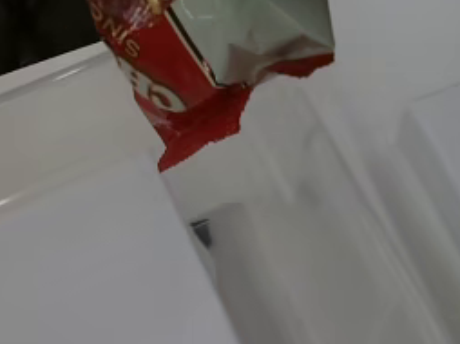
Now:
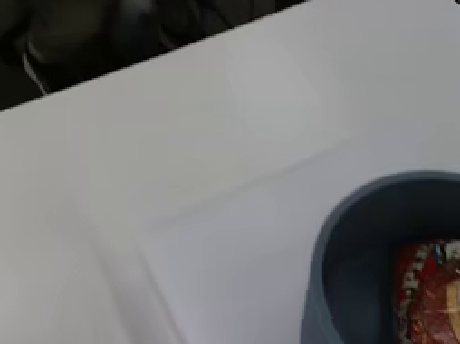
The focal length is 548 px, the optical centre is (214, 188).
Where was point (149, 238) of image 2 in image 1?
[414, 109]
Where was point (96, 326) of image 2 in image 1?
[367, 184]
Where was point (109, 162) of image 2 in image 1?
[368, 36]
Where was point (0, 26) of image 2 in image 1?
out of view
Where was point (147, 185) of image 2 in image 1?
[408, 60]
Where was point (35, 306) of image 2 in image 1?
[308, 163]
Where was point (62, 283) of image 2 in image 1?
[331, 144]
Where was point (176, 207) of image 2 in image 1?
[440, 82]
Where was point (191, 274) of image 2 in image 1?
out of view
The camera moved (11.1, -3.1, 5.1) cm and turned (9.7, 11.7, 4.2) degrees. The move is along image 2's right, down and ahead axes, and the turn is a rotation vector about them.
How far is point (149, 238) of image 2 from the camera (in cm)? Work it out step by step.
In image 1: (414, 109)
Lens distortion: small
With the camera's turn undone = (414, 109) rotated by (-9.7, -11.7, -4.2) degrees = (290, 195)
Disparity in x = 290 − 149 = 141 px
Pixels from centre = 290 − 214 = 76 px
Depth = (focal length × move right − pixels from centre × move ahead) / disparity = (548 × 11.1 − 76 × 5.1) / 141 = (6082.8 − 387.6) / 141 = 5695.2 / 141 = 40.4 cm
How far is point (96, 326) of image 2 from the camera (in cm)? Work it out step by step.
In image 1: (367, 184)
Lens distortion: small
With the camera's turn undone = (367, 184) rotated by (-9.7, -11.7, -4.2) degrees = (255, 269)
Disparity in x = 255 − 96 = 159 px
Pixels from centre = 255 − 214 = 41 px
Depth = (focal length × move right − pixels from centre × move ahead) / disparity = (548 × 11.1 − 41 × 5.1) / 159 = (6082.8 − 209.1) / 159 = 5873.7 / 159 = 36.9 cm
